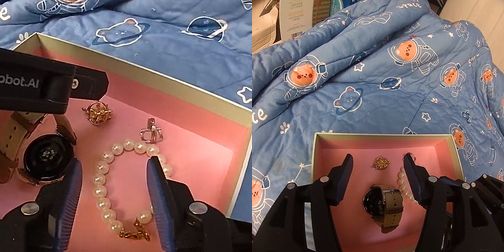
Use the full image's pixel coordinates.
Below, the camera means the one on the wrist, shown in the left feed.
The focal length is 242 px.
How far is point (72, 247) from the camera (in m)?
0.135
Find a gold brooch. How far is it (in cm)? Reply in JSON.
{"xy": [97, 112], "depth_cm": 19.7}
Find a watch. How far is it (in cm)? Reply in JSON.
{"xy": [41, 157], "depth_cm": 17.0}
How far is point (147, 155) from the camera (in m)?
0.177
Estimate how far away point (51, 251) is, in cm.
6.2
